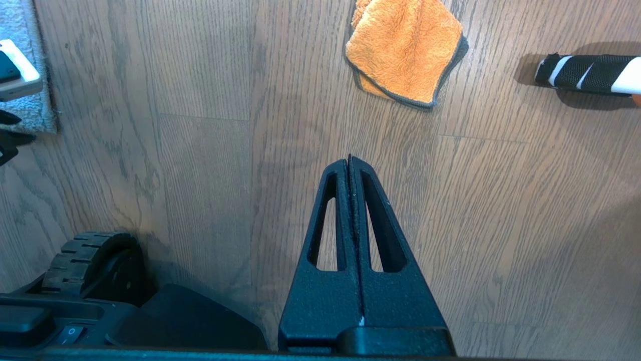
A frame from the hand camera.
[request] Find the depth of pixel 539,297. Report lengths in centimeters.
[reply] ~52.3 cm.
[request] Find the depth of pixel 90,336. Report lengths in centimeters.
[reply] ~30.8 cm.
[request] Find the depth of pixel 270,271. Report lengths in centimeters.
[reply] ~52.7 cm.
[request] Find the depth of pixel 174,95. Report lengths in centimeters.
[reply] ~43.4 cm.
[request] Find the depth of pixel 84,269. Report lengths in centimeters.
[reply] ~40.5 cm.
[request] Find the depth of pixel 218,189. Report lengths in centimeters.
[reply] ~48.0 cm.
